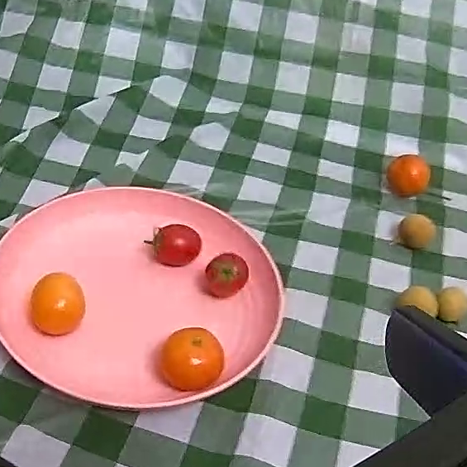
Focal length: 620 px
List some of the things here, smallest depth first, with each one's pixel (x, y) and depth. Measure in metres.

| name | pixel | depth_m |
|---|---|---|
| orange fruit | [192, 359] | 0.346 |
| orange fruit | [57, 307] | 0.370 |
| red tomato | [226, 274] | 0.409 |
| small brown ball | [421, 297] | 0.411 |
| red tomato | [173, 245] | 0.437 |
| small brown ball | [416, 231] | 0.477 |
| orange fruit | [407, 175] | 0.522 |

